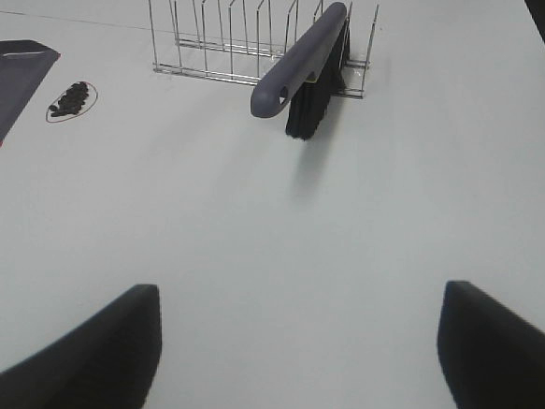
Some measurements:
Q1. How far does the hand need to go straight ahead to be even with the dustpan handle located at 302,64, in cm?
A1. 37.1 centimetres

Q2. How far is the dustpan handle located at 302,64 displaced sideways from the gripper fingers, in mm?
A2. Right: 11 millimetres

